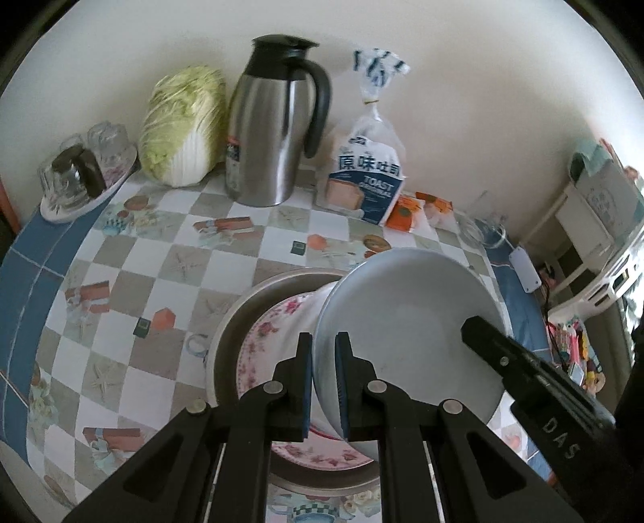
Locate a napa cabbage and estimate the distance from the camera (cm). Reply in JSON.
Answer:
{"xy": [181, 125], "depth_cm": 25.8}

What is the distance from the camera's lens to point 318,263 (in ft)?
1.154

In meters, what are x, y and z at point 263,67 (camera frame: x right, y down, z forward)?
(-0.073, -0.266, 0.224)

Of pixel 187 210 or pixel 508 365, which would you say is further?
pixel 187 210

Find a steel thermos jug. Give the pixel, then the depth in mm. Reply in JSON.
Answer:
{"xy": [274, 129], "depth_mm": 293}

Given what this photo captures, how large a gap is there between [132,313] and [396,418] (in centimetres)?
31.4

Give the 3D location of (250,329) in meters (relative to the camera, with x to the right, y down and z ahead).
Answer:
(-0.065, 0.049, 0.217)

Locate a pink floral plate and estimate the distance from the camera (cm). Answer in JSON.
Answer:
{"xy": [274, 346], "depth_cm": 23.7}

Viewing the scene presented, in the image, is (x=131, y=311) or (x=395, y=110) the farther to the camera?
(x=395, y=110)

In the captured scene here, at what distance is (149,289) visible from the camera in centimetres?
26.5

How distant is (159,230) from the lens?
0.315 m

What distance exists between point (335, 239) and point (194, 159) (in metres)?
0.261

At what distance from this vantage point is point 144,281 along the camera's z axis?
0.268m

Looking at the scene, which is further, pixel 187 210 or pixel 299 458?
pixel 187 210

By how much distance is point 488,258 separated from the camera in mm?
481

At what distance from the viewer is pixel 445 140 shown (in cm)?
41.5

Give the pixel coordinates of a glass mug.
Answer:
[483, 225]

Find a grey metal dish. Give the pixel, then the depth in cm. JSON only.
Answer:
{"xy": [238, 314], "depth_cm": 22.4}

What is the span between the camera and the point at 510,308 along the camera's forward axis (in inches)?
16.03

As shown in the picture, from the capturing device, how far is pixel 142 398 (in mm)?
193

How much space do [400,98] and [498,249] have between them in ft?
1.409

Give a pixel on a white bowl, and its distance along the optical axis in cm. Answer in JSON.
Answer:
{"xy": [407, 318], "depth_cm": 14.3}

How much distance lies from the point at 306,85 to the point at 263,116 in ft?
0.255
